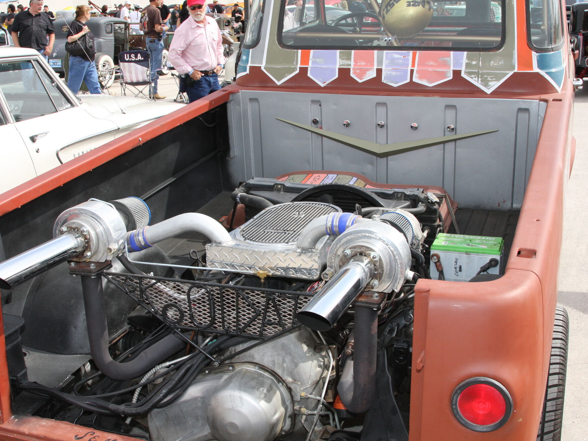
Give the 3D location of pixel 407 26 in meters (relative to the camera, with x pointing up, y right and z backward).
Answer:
(1.16, 0.68, -3.50)

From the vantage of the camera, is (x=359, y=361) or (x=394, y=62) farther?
(x=394, y=62)

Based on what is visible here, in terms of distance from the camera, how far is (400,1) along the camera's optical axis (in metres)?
3.56

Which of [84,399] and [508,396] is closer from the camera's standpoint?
[508,396]

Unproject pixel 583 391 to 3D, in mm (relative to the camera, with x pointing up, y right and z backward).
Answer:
(-867, 1462, -2985)

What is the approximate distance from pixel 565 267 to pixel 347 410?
2.95 meters

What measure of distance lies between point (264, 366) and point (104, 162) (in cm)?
124

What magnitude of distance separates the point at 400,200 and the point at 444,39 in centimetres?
115

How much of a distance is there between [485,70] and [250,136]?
1.46m

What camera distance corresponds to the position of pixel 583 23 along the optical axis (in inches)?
436

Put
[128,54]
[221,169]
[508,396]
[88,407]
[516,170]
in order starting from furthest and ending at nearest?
[128,54] > [221,169] > [516,170] > [88,407] > [508,396]

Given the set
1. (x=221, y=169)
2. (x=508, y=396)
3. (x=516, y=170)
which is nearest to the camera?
(x=508, y=396)

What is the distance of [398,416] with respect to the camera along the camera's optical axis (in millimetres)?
1874

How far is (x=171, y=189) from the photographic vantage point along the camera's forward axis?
333 cm

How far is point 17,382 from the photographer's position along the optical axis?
6.39 feet

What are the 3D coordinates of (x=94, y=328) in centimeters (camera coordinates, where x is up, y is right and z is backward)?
(-37, -69, -200)

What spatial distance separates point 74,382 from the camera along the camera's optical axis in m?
2.20

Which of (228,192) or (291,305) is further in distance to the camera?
(228,192)

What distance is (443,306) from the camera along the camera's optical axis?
4.61 feet

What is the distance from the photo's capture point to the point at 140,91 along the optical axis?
11009mm

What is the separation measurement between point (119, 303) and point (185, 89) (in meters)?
4.92

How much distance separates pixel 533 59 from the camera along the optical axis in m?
3.19

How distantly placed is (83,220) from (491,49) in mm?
2431
